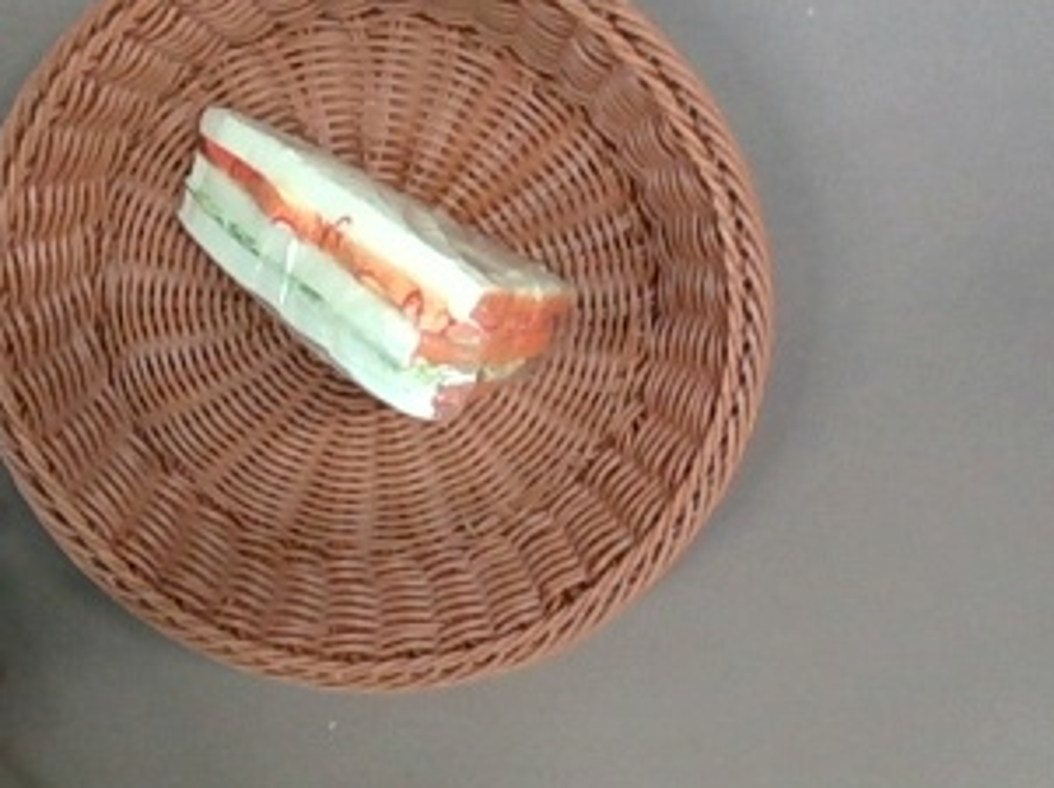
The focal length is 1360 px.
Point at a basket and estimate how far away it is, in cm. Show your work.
Location: (295, 530)
Edges: (87, 19), (649, 581)
Size in pixels = √((649 − 87)² + (581 − 19)²) = 795 px
Real size ≈ 29.2 cm
Distance from the camera = focal length × real size / size in pixels = 1360 × 29.2 / 795 = 50.0 cm
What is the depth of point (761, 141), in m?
0.53
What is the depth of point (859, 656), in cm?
58.6
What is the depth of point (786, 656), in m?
0.59
